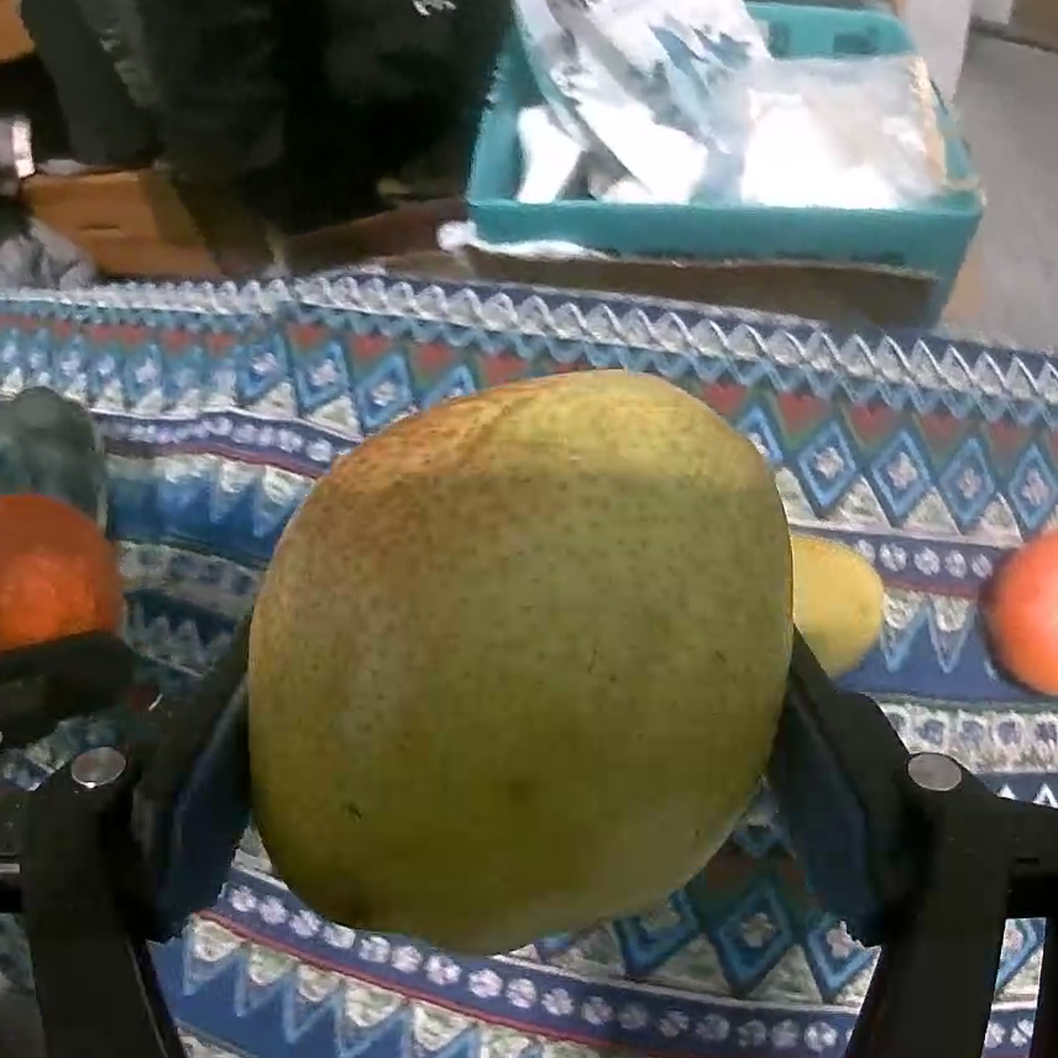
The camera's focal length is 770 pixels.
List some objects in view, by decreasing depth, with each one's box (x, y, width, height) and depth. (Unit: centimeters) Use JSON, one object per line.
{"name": "white plastic bag", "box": [738, 54, 214, 156], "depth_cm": 45.1}
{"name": "teal plastic bin", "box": [467, 2, 516, 309], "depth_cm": 44.2}
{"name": "yellow lemon", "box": [791, 534, 94, 145], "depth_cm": 24.7}

